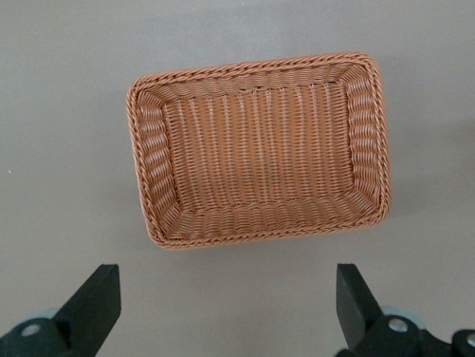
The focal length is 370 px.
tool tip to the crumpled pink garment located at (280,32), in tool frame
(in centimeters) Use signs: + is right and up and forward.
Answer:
Can't see any crumpled pink garment
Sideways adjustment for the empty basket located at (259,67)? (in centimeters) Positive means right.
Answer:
+1.9
